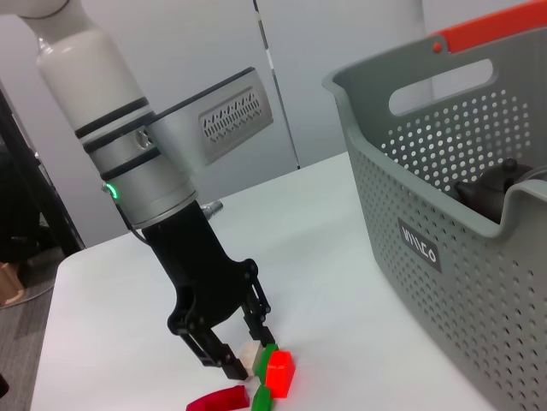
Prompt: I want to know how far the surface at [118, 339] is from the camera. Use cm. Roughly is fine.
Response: 54 centimetres.

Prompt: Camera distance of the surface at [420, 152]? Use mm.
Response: 527 millimetres.

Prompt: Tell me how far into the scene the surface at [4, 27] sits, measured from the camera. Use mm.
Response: 757 millimetres.

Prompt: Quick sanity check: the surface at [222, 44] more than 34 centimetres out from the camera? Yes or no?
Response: Yes.

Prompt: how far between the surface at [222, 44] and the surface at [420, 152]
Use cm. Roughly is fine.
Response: 41 centimetres.

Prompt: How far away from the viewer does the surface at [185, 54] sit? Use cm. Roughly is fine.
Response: 81 centimetres.

